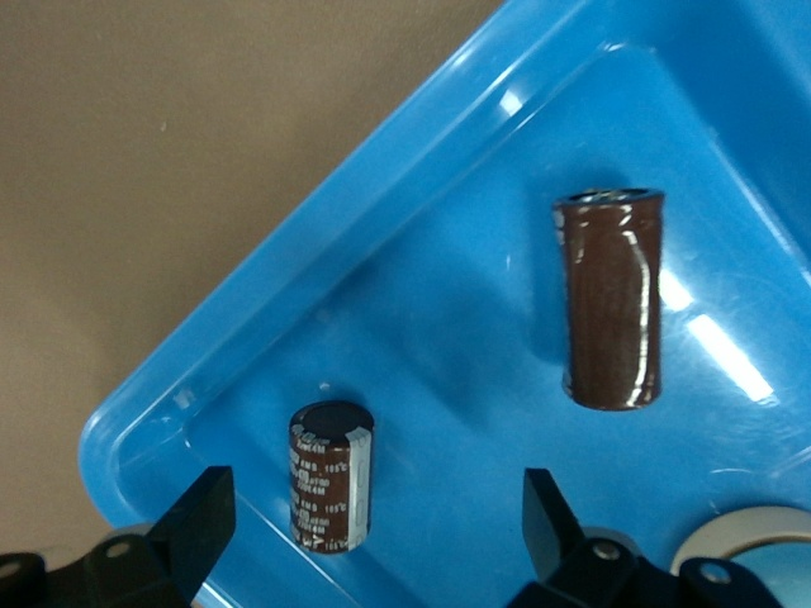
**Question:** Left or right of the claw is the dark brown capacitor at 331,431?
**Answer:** Left

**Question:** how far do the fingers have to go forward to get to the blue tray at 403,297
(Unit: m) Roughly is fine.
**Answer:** ~0.01 m

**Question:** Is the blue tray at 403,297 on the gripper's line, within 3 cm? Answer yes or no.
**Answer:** No

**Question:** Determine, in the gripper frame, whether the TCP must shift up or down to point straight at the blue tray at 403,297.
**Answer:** Up

